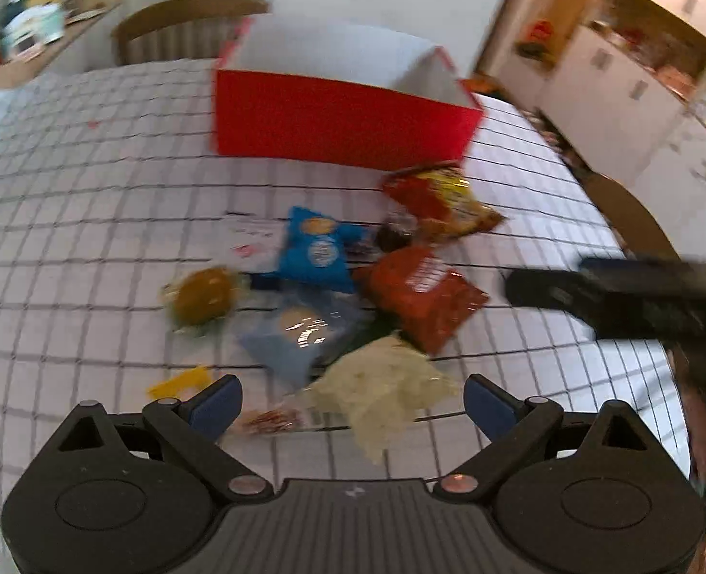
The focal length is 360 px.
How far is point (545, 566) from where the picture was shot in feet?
0.115

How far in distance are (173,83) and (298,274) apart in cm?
41.6

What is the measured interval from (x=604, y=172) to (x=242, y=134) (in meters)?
2.307

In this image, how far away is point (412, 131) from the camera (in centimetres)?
35.0

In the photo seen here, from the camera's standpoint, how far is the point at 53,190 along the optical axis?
11.33 inches

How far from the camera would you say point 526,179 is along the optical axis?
18.67 inches

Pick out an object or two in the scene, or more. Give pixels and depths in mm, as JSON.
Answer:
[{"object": "pale crumpled bag", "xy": [382, 390], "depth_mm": 208}, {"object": "small yellow wrapper", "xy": [179, 381], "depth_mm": 207}]

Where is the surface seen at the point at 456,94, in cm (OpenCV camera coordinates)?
(12.9, -24.1, 39.2)

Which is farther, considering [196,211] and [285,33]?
[285,33]

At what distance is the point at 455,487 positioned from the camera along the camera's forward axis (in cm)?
5.8

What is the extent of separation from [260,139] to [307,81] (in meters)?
0.087

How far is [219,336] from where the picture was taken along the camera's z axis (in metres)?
0.254

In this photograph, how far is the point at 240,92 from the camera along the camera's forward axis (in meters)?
0.295

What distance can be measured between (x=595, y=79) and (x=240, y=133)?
245.6cm

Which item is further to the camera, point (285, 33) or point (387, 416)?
point (285, 33)

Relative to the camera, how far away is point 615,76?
1.500 metres

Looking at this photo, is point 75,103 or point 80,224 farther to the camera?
point 75,103

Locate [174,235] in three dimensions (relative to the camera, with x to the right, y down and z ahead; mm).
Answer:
(-160, -46, 293)
